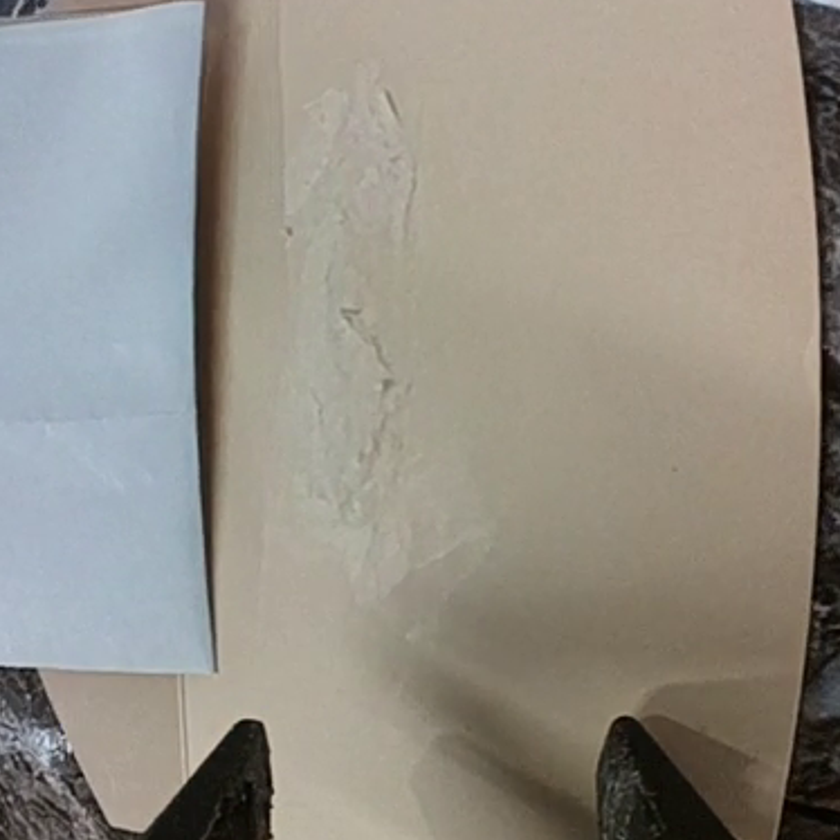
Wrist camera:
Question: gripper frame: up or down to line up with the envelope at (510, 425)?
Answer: Move up.

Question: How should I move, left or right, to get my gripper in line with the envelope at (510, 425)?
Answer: The envelope at (510, 425)? right.

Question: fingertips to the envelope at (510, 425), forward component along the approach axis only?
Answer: 1.2 inches ahead.

